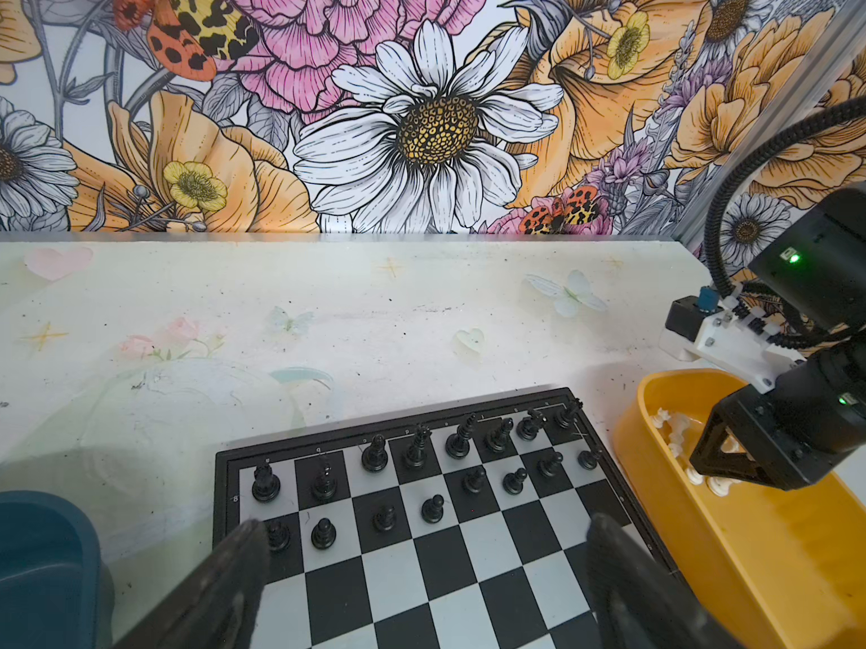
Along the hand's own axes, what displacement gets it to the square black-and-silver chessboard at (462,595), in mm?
Right: 24 mm / down: 170 mm / forward: 86 mm

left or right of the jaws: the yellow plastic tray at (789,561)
Right

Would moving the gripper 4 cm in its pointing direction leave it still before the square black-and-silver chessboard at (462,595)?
Yes

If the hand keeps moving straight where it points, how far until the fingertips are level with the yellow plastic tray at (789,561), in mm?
147 mm

